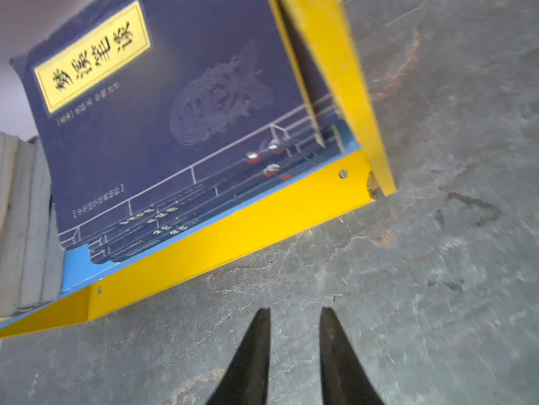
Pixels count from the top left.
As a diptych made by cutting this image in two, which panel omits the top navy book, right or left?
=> right
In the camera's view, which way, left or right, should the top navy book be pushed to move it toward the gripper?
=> right
